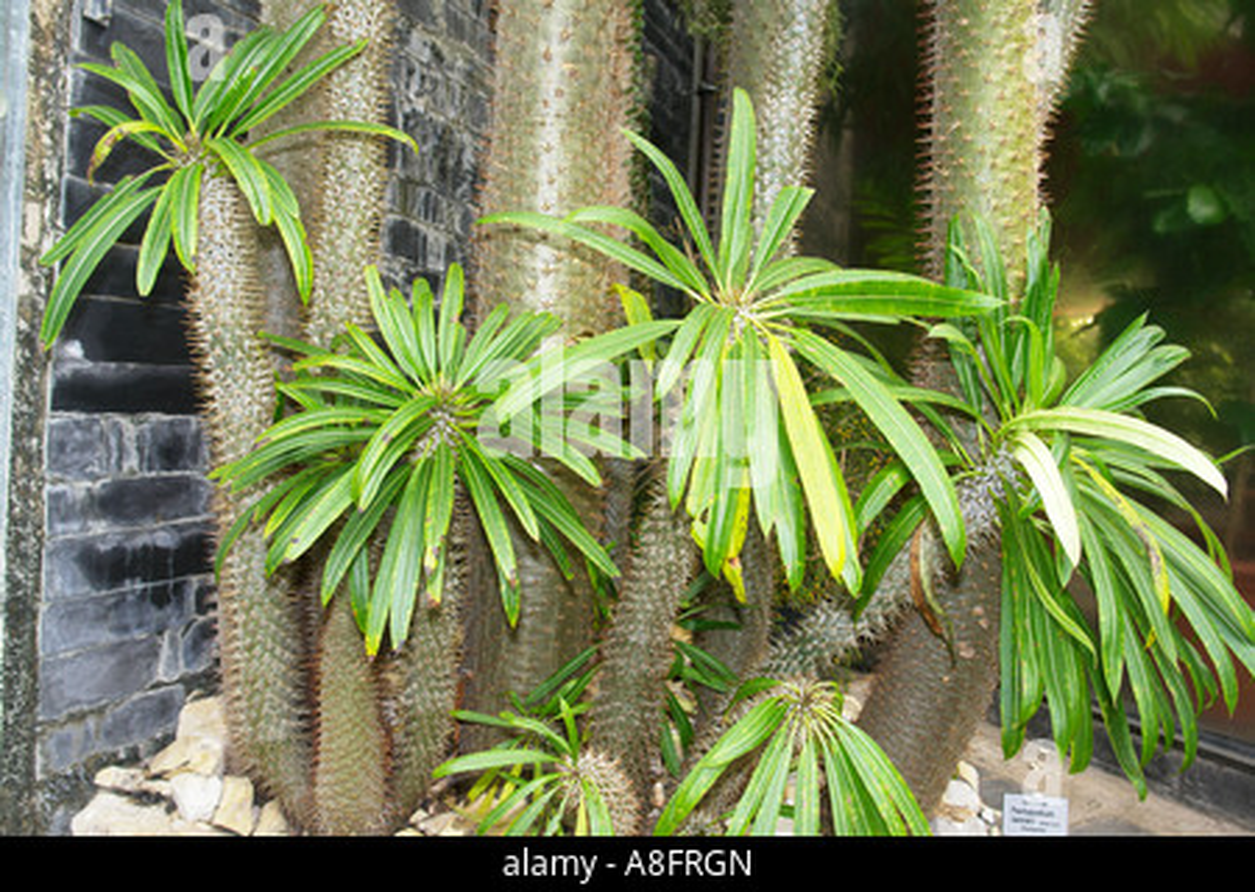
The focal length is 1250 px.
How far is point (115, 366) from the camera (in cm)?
182.5
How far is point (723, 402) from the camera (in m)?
1.25
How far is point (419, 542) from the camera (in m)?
1.39
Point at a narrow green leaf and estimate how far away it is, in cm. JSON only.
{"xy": [812, 461], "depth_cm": 121.0}
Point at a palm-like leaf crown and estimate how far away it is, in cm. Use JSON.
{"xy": [762, 369], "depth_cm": 125.6}
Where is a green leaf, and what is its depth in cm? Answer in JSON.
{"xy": [896, 436], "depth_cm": 121.4}
